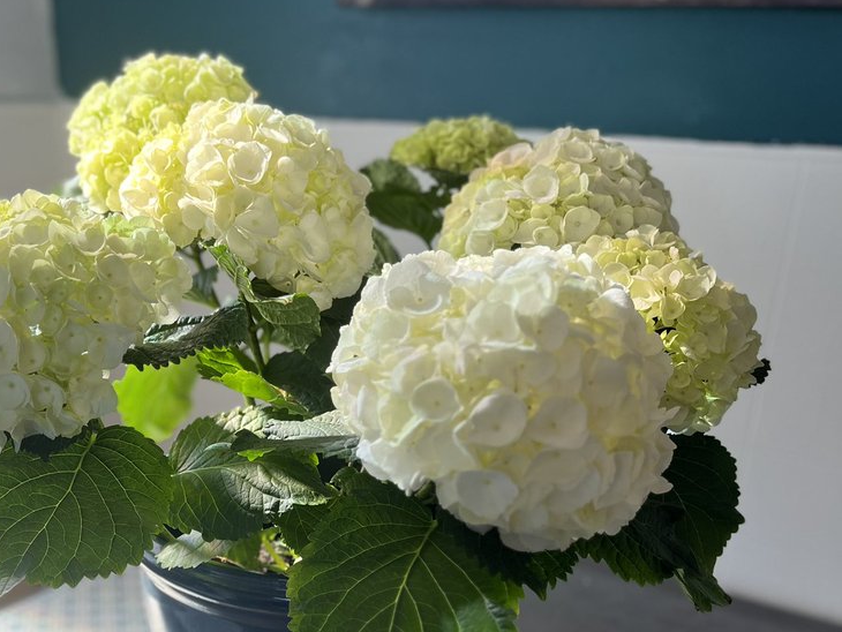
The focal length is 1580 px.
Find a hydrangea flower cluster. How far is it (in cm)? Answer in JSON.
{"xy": [509, 390], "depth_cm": 66.1}
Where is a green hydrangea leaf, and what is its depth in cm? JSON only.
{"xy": [392, 610], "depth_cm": 72.0}
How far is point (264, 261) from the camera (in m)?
0.782
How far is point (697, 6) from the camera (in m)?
1.215
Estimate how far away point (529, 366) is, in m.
0.657
